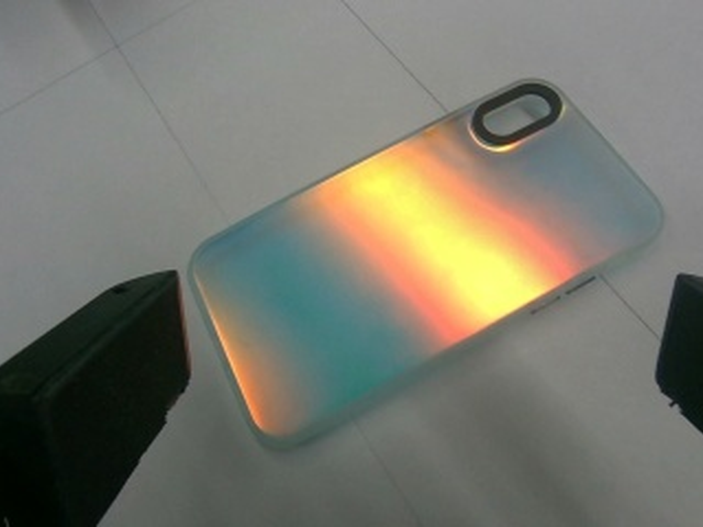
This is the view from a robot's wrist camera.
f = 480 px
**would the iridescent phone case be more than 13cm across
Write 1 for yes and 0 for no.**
0

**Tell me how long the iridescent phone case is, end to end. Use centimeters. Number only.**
14.8

